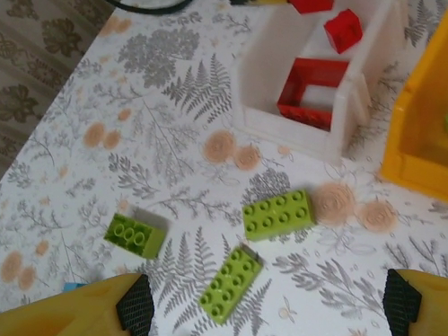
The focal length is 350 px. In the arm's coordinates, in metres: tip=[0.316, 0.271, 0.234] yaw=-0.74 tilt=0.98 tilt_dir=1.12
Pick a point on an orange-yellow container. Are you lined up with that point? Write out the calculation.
Orange-yellow container: at (422, 145)
Spot straight below the gripper: (377, 318)
Gap right in the picture ≈ 0.061 m
Gap up in the picture ≈ 0.135 m
Picture right, in the arm's axes = (cos(yaw), sin(yaw)) = (cos(-0.74), sin(-0.74)) = (0.738, -0.674)
Picture up, in the arm's axes = (-sin(yaw), cos(yaw)) = (0.674, 0.738)
Move = gap right · picture right + gap up · picture up = 0.061 · (0.738, -0.674) + 0.135 · (0.674, 0.738) = (0.136, 0.059) m
Target = tip + move = (0.316, 0.271) + (0.136, 0.059) = (0.452, 0.330) m
Distance to move = √(0.136² + 0.059²) = 0.148 m
Lined up (within 0.02 m)? 0.148 ≥ 0.02, so no
